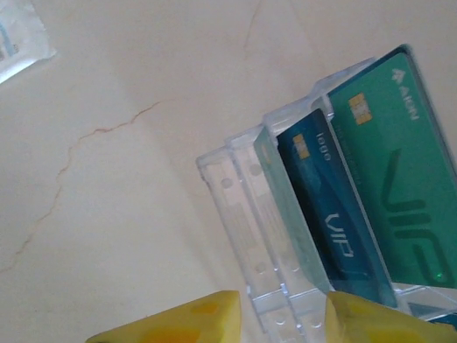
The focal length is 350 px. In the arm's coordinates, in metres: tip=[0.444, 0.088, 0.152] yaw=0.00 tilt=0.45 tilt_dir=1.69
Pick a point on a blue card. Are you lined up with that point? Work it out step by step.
Blue card: at (326, 211)
Where the gripper would land: (293, 230)
Offset right in the picture ≈ 0.016 m
Offset up in the picture ≈ 0.020 m
Picture right, in the arm's axes = (cos(yaw), sin(yaw)) = (cos(0.00), sin(0.00)) = (1.000, 0.000)
Picture up, in the arm's axes = (-sin(yaw), cos(yaw)) = (0.000, 1.000)
Move = offset right * picture right + offset up * picture up = 0.016 * (1.000, 0.000) + 0.020 * (0.000, 1.000) = (0.016, 0.020) m
Target = tip + move = (0.444, 0.088) + (0.016, 0.020) = (0.460, 0.108) m
Distance to move = sqrt(0.016^2 + 0.020^2) = 0.026 m
Lined up (within 0.02 m)? 0.026 >= 0.02, so no
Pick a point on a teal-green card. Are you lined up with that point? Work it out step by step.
Teal-green card: at (411, 193)
Where the gripper would land: (293, 230)
Offset right in the picture ≈ 0.045 m
Offset up in the picture ≈ 0.030 m
Picture right, in the arm's axes = (cos(yaw), sin(yaw)) = (cos(0.00), sin(0.00)) = (1.000, 0.000)
Picture up, in the arm's axes = (-sin(yaw), cos(yaw)) = (0.000, 1.000)
Move = offset right * picture right + offset up * picture up = 0.045 * (1.000, 0.000) + 0.030 * (0.000, 1.000) = (0.045, 0.030) m
Target = tip + move = (0.444, 0.088) + (0.045, 0.030) = (0.489, 0.118) m
Distance to move = sqrt(0.045^2 + 0.030^2) = 0.054 m
Lined up (within 0.02 m)? 0.054 >= 0.02, so no
